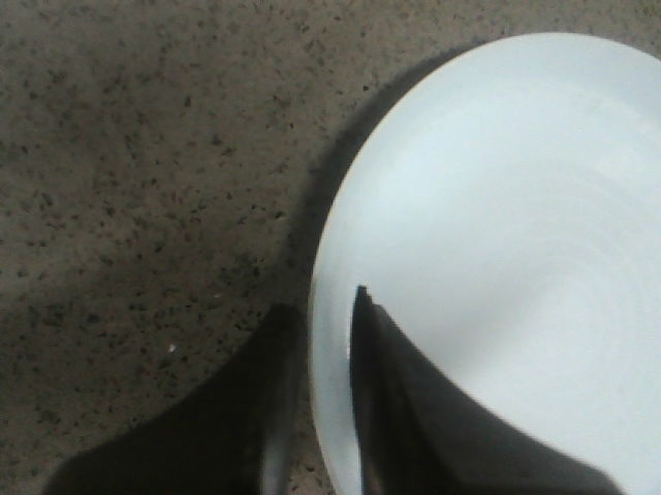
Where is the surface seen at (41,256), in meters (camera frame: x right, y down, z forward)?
(-0.075, 0.008, 0.132)

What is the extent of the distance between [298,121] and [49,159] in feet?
0.228

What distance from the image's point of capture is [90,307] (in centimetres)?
13.4

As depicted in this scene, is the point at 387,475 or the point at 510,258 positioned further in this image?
the point at 510,258

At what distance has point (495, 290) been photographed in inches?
6.47

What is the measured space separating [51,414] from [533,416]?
140mm

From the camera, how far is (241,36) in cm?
15.4

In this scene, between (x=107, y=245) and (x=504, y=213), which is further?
(x=504, y=213)

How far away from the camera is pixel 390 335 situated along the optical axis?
0.107m

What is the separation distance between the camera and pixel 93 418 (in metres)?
0.131

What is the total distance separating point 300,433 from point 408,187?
0.258ft

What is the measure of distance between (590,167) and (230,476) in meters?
0.166

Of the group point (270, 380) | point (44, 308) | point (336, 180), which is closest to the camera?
point (270, 380)

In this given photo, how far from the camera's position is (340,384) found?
0.137 metres

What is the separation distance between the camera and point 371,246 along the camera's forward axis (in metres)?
0.150

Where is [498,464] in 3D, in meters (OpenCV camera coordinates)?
(0.020, 0.029, 0.062)

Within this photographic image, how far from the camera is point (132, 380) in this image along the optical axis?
0.135 m

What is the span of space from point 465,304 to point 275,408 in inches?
3.49

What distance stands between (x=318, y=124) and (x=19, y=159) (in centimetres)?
8.2

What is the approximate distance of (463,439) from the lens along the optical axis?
0.225ft

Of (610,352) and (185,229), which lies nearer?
(185,229)

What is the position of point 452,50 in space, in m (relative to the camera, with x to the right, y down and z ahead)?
(0.041, -0.060, 0.173)

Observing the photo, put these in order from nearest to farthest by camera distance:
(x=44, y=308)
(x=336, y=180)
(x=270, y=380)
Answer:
(x=270, y=380) < (x=44, y=308) < (x=336, y=180)
